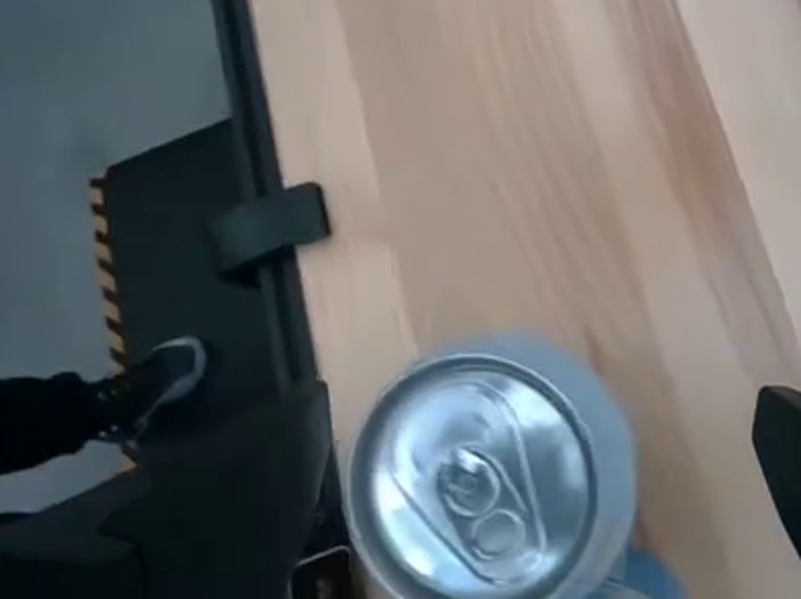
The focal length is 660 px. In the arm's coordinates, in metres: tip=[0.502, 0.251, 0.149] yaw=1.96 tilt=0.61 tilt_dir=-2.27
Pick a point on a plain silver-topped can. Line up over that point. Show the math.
Plain silver-topped can: at (490, 500)
Going straight down, the gripper lands at: (575, 402)
Error right in the picture ≈ -0.018 m
Error up in the picture ≈ -0.020 m
Picture right, in the arm's axes = (cos(yaw), sin(yaw)) = (cos(1.96), sin(1.96)) = (-0.379, 0.925)
Picture up, in the arm's axes = (-sin(yaw), cos(yaw)) = (-0.925, -0.379)
Move = error right × picture right + error up × picture up = -0.018 × (-0.379, 0.925) + (-0.020) × (-0.925, -0.379) = (0.025, -0.009) m
Target = tip + move = (0.502, 0.251) + (0.025, -0.009) = (0.527, 0.242) m
Distance to move = √(0.025² + (-0.009)²) = 0.027 m
Lined up to begin with (within 0.02 m)? 0.027 ≥ 0.02, so no
